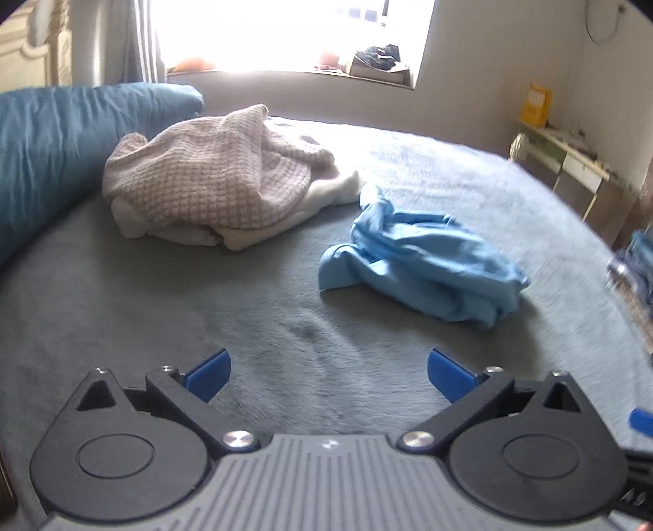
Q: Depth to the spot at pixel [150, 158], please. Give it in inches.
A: 16.5 inches
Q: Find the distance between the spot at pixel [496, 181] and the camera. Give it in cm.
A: 78.6 centimeters
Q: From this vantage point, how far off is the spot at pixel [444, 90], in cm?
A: 142.6 centimeters
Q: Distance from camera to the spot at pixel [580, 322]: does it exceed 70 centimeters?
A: nope
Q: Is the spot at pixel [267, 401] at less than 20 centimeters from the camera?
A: nope
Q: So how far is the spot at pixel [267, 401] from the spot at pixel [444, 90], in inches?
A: 71.9 inches
